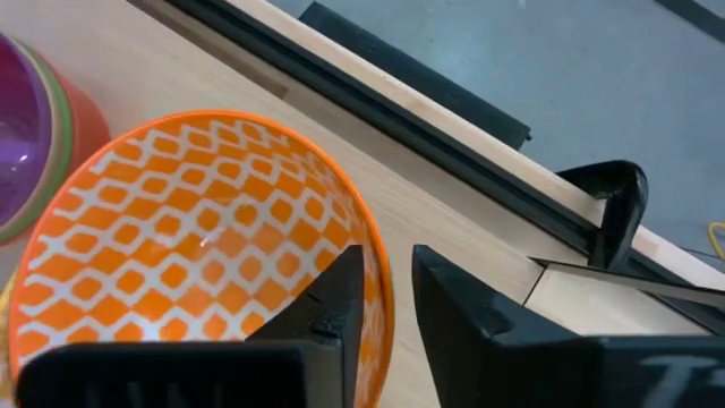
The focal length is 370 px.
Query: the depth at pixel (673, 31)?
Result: Maybe 44.8 inches.
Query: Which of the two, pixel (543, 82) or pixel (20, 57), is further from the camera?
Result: Pixel (543, 82) is further away.
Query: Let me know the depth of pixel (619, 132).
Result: 43.6 inches from the camera.
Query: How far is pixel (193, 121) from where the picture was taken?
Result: That's 4.8 inches.
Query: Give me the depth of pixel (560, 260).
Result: Approximately 10.8 inches.
